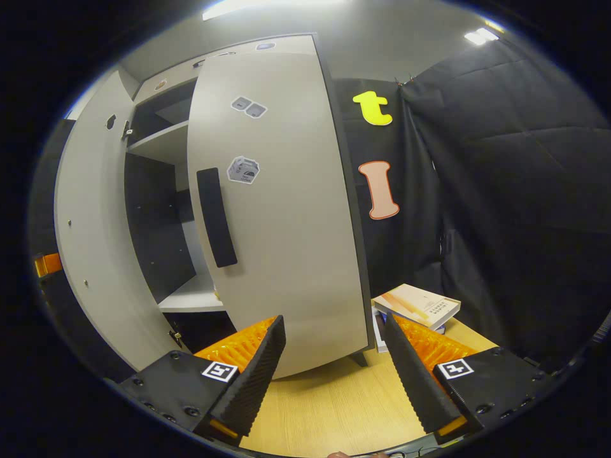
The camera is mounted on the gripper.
The nearer to the camera, of the surface at (309, 149) and the surface at (397, 308), is the surface at (309, 149).
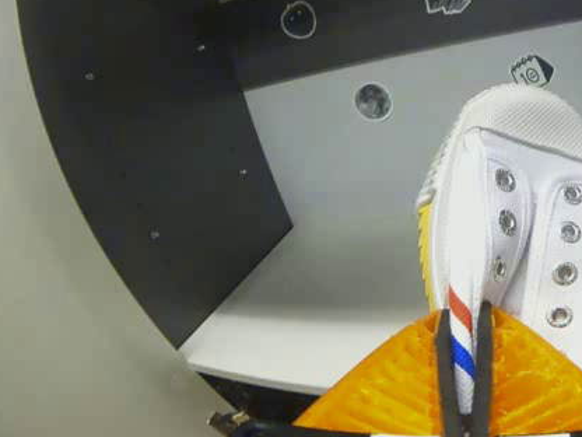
The nearer to the camera, of the surface at (514, 423) and the surface at (416, 192), is the surface at (514, 423).
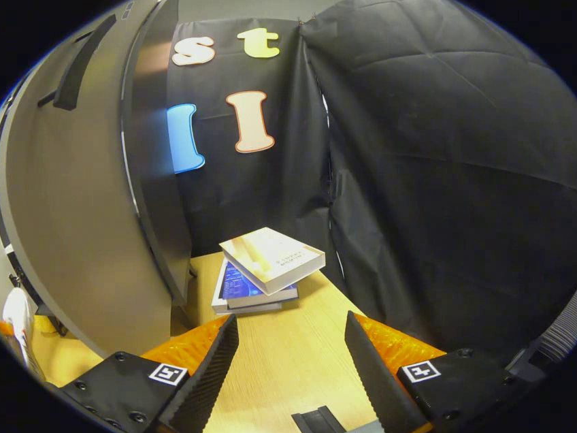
The nearer to the camera, of the surface at (470, 171) and the surface at (189, 214), is the surface at (470, 171).
